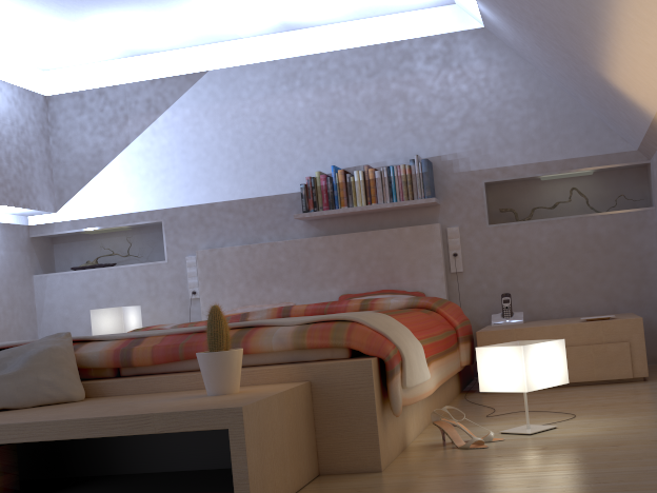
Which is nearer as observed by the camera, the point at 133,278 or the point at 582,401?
the point at 582,401

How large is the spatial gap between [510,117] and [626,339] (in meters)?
1.76

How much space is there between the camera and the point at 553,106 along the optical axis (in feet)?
19.1

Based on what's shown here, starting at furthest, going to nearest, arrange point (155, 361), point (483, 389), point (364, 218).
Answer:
point (364, 218) > point (483, 389) > point (155, 361)

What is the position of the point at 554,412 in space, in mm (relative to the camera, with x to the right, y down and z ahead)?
(960, 704, 3917)

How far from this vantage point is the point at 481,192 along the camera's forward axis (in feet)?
19.4

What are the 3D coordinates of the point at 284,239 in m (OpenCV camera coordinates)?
(-0.29, -0.04, 6.22)

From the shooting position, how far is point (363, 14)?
6042mm

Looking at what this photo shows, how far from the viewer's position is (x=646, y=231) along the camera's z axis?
564 cm

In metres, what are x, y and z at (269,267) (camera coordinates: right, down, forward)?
(-0.39, 0.14, 6.14)

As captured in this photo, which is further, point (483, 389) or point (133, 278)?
point (133, 278)

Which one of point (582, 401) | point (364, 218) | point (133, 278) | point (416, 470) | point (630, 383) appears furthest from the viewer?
point (133, 278)

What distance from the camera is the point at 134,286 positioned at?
21.3ft

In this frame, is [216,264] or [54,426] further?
[216,264]

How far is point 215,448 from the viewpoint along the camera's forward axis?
118 inches

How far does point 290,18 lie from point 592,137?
2041 mm

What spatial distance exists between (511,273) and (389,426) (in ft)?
9.55

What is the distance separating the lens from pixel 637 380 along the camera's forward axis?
4769 mm

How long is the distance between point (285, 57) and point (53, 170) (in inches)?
72.9

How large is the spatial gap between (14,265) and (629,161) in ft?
13.5

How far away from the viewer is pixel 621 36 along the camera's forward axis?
3.73m

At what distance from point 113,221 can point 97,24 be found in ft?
4.59

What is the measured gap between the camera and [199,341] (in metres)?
3.22
